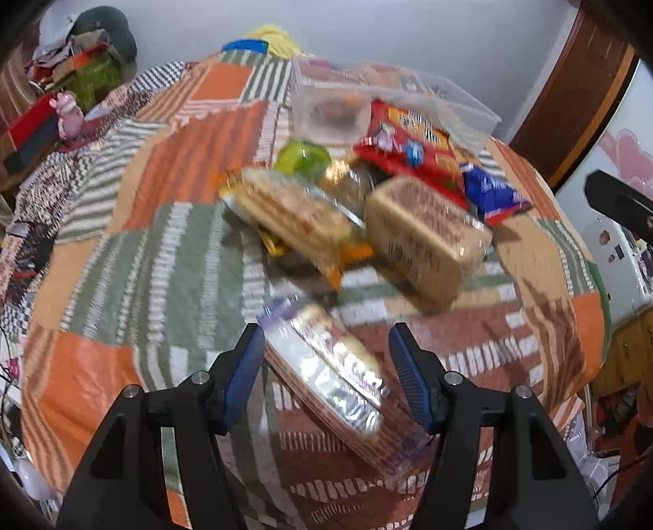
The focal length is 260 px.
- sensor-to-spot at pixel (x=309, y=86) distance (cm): 18.8
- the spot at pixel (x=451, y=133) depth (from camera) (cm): 25.1
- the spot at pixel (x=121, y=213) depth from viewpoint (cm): 22.4
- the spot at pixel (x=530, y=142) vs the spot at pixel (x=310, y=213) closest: spot at pixel (x=310, y=213)
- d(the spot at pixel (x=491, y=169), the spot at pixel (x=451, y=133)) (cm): 9.1
